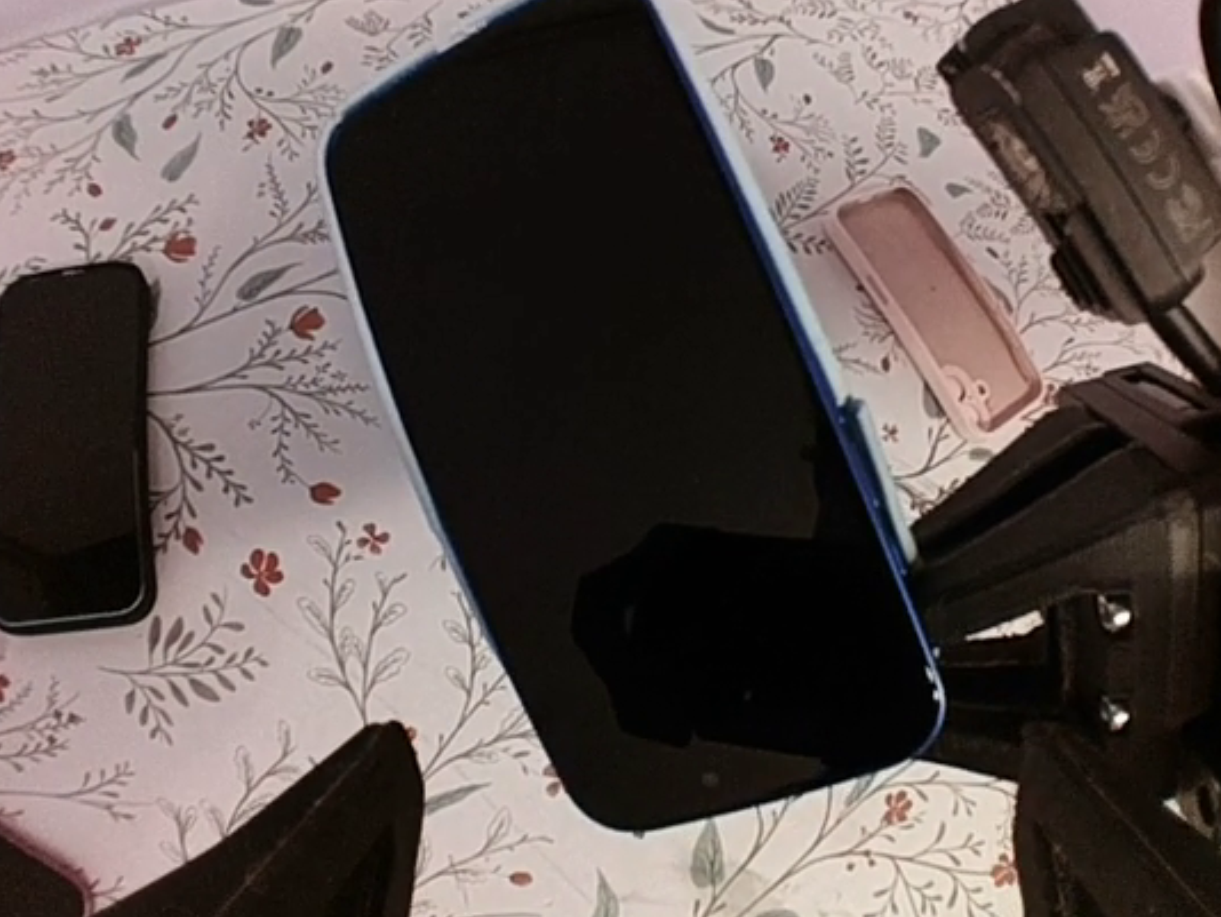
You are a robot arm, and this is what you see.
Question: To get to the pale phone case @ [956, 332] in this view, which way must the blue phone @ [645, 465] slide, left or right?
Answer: right

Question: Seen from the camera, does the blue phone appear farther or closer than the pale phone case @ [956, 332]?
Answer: closer

